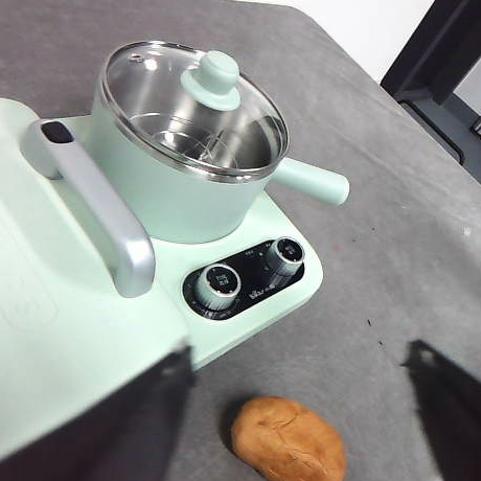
<question>Could you tell me the side and height adjustment to line the gripper up with the potato at (x=289, y=444)? Round it.</question>
<answer>0 in to the left, 8 in down</answer>
<question>If we only count the gripper's forward direction, how far is the potato at (x=289, y=444) from the fingertips? Round it.</question>
<answer>7 in</answer>
